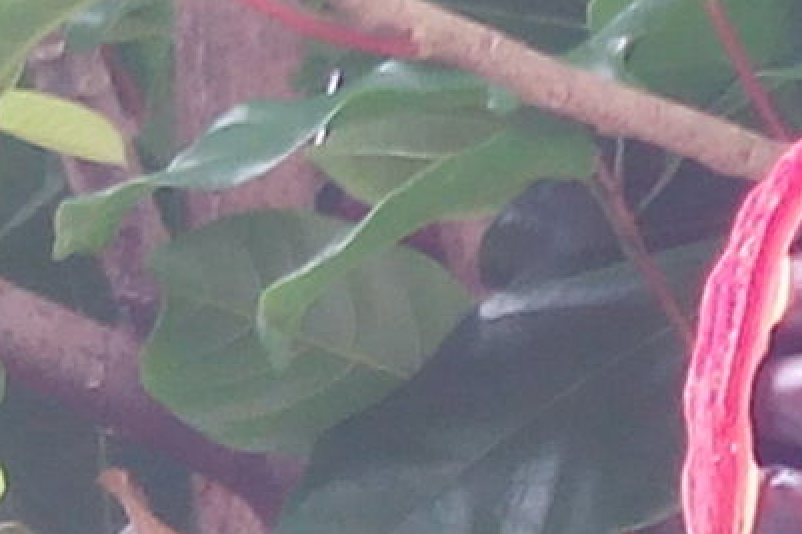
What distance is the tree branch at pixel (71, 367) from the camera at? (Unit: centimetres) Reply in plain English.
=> I'd estimate 73.6 cm.
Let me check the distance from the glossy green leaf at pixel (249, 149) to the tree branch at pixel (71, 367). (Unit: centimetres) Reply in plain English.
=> Close to 10.5 cm.
